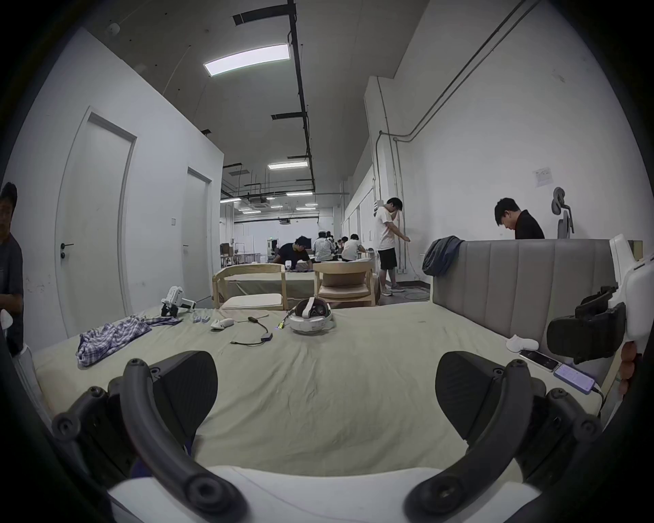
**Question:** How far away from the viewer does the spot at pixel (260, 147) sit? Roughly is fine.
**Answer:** 631 centimetres

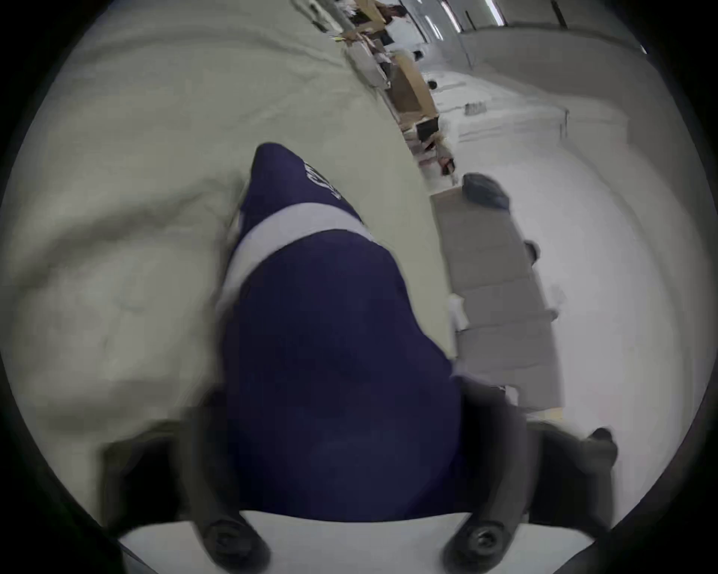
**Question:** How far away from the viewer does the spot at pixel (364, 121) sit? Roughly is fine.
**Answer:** 32 centimetres

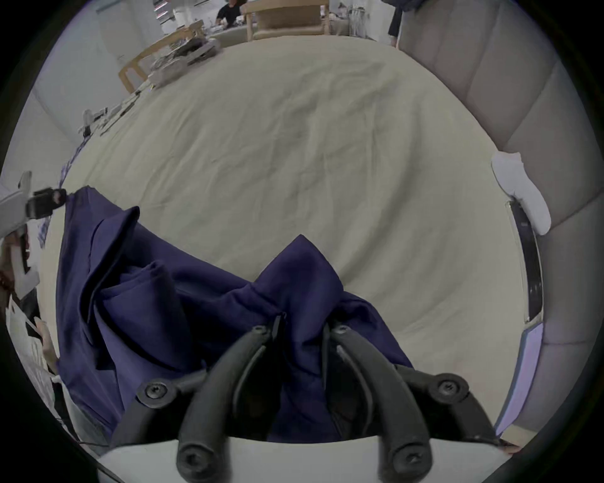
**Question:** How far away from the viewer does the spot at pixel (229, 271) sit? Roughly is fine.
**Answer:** 12 centimetres

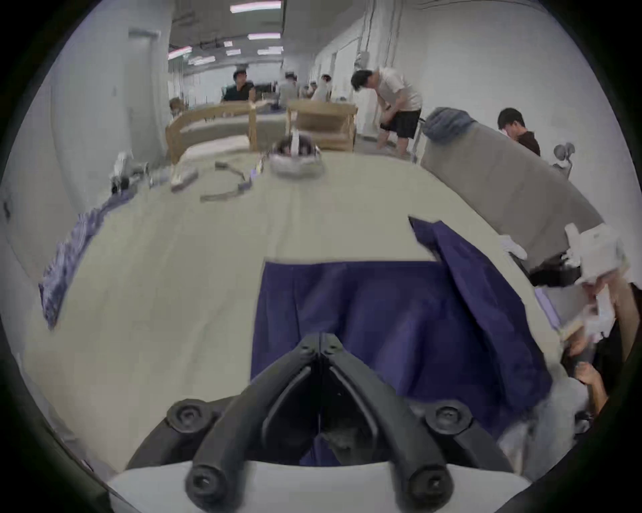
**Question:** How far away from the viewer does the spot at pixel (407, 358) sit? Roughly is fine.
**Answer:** 24 centimetres

